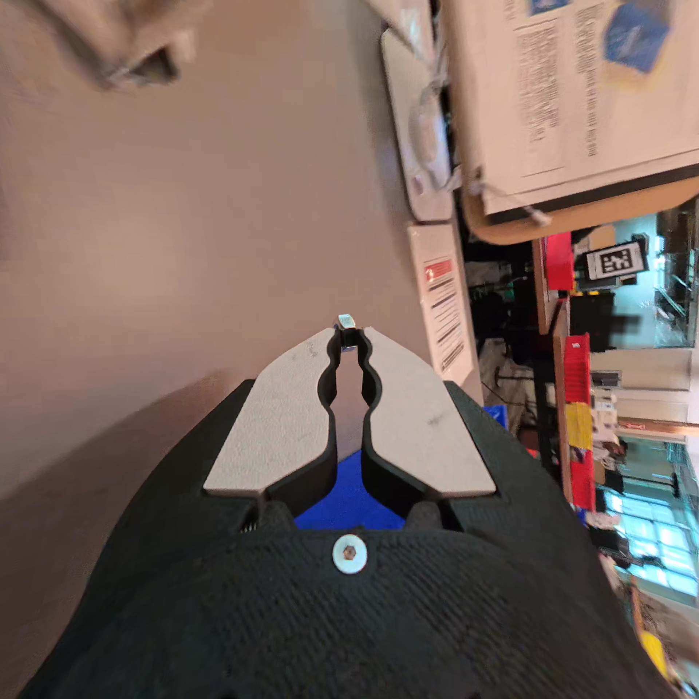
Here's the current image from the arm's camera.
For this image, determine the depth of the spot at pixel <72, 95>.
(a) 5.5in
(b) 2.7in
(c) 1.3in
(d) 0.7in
a
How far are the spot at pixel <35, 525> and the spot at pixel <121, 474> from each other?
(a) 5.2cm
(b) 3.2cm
b
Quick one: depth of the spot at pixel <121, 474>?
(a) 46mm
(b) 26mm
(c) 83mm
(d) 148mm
d
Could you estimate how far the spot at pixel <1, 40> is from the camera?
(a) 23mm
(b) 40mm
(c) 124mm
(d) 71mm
c
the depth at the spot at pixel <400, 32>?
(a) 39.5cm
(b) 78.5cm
a
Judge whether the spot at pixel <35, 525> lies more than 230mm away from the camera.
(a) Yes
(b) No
b
